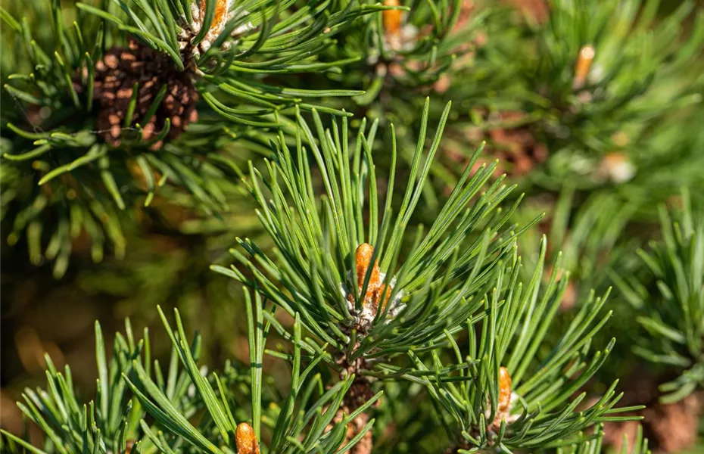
What is the true length of the pine bud at pixel (365, 266), not its size in pixels? (in cm)
Answer:
1.3 cm.
Hey, how wide's the brown pine cone? (in cm)
Answer:
3.4 cm.
For my lab report, what is the width of the pine sprig at pixel (342, 226)? (in cm)
Answer:
6.8 cm.
Hey, how wide's the pine bud at pixel (365, 266)? (in cm)
Answer:
0.5 cm.
How far off is the orange pine bud at pixel (503, 398) from whoever took this picture? (in cm)
Answer:
25.0 cm.
